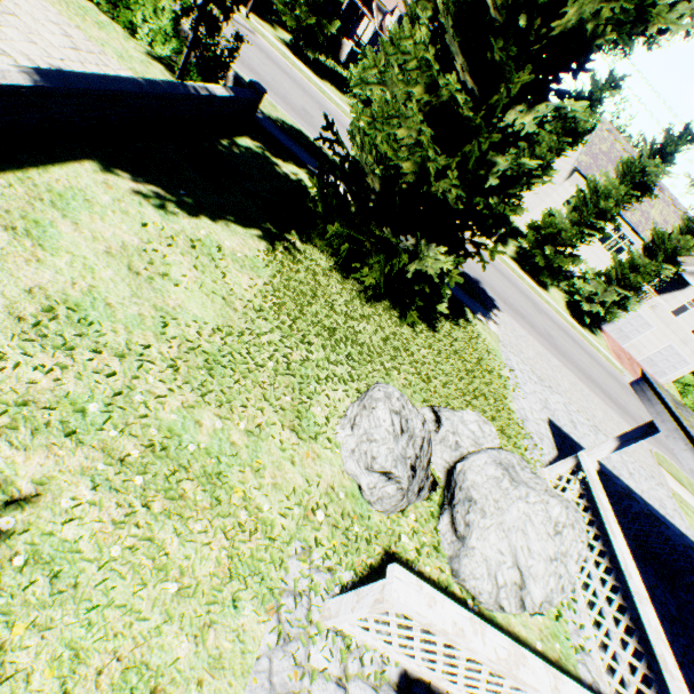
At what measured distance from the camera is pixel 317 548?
4.04 meters

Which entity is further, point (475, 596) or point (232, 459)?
point (475, 596)

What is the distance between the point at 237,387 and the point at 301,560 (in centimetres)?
217

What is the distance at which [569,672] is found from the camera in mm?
5293

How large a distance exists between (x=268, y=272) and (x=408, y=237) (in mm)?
3242

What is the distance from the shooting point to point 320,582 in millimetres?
3824

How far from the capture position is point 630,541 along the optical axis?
9.27m

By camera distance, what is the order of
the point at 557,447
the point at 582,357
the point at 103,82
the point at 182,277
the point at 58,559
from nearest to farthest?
the point at 58,559 < the point at 182,277 < the point at 103,82 < the point at 557,447 < the point at 582,357

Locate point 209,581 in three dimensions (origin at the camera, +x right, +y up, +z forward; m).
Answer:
(-1.23, -2.09, 3.21)

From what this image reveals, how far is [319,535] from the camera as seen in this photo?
4150 mm

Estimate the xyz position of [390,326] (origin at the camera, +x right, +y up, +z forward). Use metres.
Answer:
(0.99, 0.47, 8.47)

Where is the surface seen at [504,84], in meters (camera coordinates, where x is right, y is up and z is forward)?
(2.43, 4.06, 5.77)

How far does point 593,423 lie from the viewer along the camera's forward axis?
46.9 feet

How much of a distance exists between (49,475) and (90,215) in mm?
3638

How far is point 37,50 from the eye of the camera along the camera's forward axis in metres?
6.52

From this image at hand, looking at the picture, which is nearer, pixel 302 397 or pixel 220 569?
pixel 220 569

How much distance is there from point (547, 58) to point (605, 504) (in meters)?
8.09

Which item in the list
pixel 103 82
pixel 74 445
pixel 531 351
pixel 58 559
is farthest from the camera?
pixel 531 351

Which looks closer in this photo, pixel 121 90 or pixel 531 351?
pixel 121 90

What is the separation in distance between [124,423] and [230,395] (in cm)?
123

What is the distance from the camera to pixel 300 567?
3.78 m

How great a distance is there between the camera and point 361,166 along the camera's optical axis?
7.44 m

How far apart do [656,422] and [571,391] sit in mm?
8902
